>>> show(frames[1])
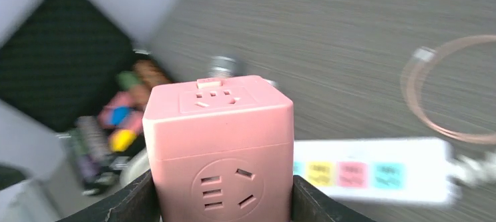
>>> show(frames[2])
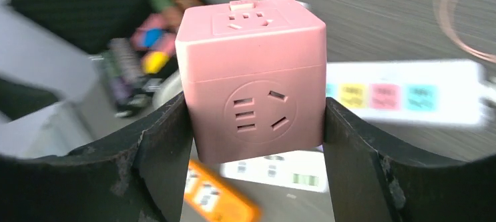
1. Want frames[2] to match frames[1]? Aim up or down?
up
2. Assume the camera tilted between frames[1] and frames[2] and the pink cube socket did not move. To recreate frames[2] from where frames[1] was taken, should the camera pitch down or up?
down
